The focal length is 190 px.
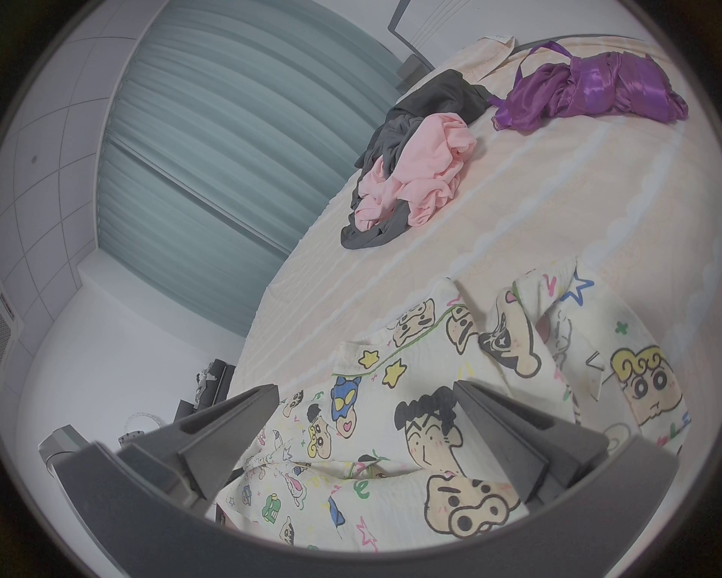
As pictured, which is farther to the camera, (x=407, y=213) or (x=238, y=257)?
(x=238, y=257)

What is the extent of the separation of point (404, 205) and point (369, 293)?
5.34 inches

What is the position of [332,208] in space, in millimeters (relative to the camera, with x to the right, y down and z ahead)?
(-140, -404, 937)

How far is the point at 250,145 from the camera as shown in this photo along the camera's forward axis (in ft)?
3.653

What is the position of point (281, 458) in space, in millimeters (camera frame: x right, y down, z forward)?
(-108, 230, 200)

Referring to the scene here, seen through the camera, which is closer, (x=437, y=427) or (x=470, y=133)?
(x=437, y=427)

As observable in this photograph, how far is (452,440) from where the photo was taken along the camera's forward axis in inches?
3.17

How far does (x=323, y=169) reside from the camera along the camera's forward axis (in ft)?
4.251

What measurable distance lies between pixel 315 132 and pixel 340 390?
5.115ft

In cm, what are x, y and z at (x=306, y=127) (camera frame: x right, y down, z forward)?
(-37.8, -113.0, 109.2)

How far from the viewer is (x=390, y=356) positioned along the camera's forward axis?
0.165 meters

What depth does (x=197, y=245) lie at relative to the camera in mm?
1500

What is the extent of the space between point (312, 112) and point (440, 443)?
5.411 feet

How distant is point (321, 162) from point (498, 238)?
4.852 feet

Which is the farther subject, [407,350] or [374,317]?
[374,317]

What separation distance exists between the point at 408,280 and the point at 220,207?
1809 mm

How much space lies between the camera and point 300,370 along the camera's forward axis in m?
0.312

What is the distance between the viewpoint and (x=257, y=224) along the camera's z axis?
1.495 metres

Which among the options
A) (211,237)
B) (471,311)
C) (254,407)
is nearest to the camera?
(254,407)

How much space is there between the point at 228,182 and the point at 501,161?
176.4cm

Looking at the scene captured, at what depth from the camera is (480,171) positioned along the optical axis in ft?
0.679

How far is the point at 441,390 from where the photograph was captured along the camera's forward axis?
10.5 centimetres

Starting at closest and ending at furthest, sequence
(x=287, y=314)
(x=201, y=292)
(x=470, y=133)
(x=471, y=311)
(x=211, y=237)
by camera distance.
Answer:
(x=471, y=311), (x=470, y=133), (x=287, y=314), (x=211, y=237), (x=201, y=292)
